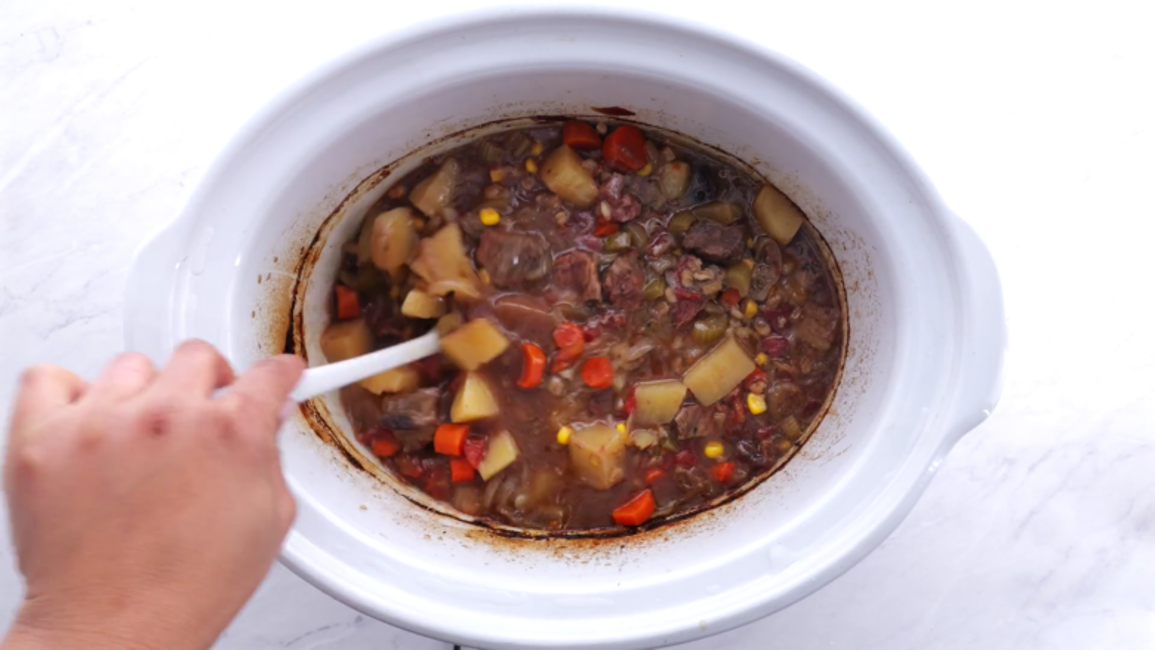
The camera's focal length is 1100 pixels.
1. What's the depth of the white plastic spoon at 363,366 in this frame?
Roughly 44.0 centimetres
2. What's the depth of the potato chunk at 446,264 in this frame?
Roughly 47.9 centimetres
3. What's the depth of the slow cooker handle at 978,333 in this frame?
Roughly 40.8 centimetres
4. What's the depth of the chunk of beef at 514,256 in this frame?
Roughly 47.8 centimetres
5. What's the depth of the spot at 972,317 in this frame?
Roughly 40.8 centimetres
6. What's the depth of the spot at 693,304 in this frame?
Roughly 48.4 centimetres
